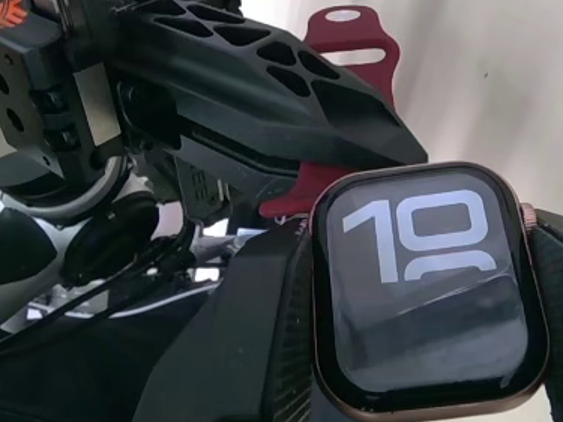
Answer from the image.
* **the watch width across:** 1.3 inches
* **lens-to-watch distance:** 3.5 inches
